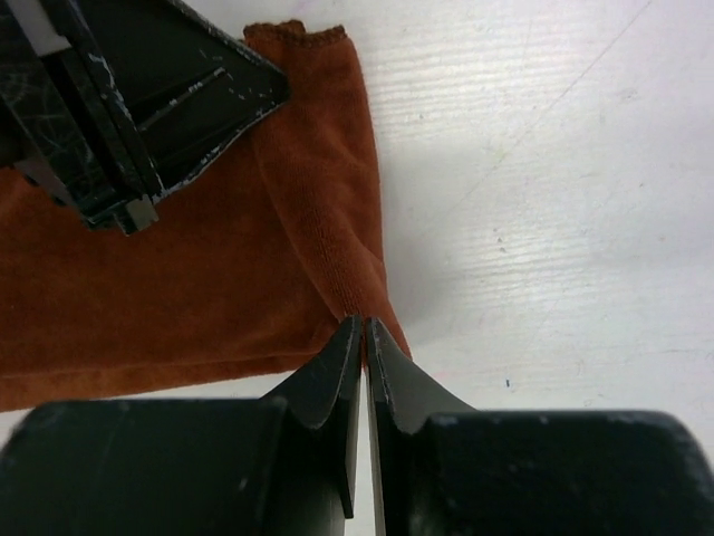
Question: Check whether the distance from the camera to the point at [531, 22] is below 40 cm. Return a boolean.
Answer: True

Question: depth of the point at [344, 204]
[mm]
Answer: 196 mm

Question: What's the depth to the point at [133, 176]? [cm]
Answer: 12.3 cm

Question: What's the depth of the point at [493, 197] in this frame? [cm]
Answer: 20.5 cm

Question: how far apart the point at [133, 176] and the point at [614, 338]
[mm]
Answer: 221 mm

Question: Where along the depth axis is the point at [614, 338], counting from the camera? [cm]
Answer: 21.9 cm

